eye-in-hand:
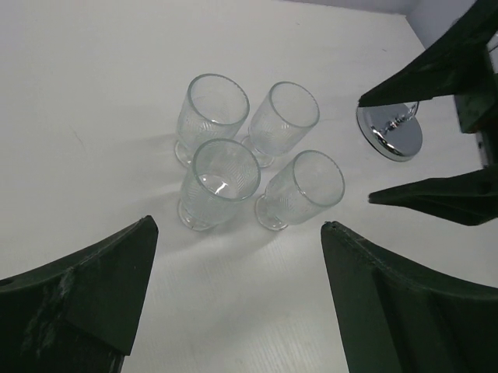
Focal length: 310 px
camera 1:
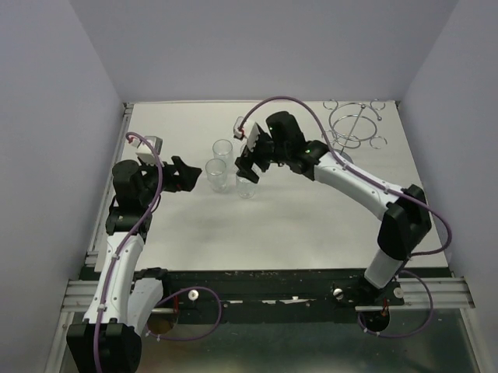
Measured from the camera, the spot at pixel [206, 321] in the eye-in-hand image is 0.33 m away.
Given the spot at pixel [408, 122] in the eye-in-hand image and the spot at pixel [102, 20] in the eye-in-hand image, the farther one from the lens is the spot at pixel [408, 122] in the eye-in-hand image.
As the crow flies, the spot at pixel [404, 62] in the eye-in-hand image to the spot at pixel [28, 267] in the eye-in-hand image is 0.83 m.
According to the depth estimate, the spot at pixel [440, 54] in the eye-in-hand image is 0.22 m from the camera.
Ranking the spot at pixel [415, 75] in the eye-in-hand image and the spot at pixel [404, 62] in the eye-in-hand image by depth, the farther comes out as the spot at pixel [404, 62] in the eye-in-hand image.
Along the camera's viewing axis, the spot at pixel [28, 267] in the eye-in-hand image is 0.29 m out.
